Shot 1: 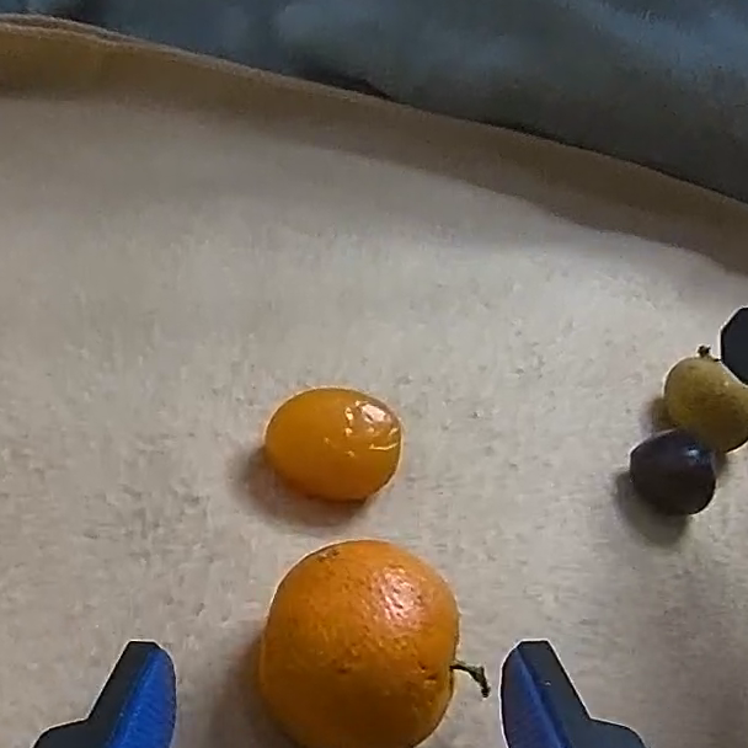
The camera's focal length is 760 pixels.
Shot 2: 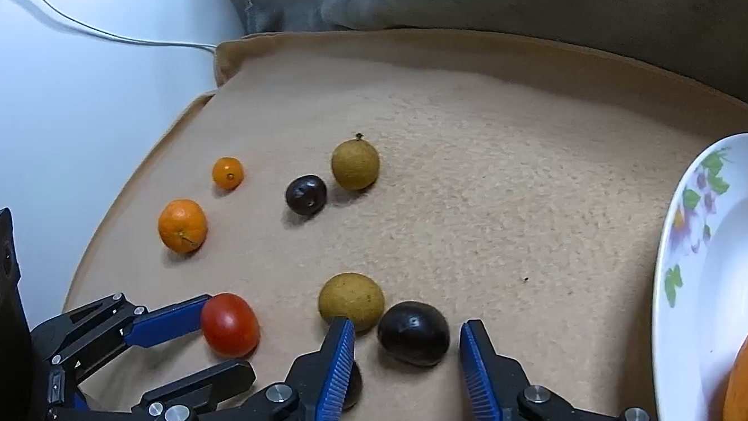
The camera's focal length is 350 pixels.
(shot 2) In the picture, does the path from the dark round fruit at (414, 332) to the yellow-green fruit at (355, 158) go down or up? Up
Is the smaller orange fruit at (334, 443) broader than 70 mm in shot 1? No
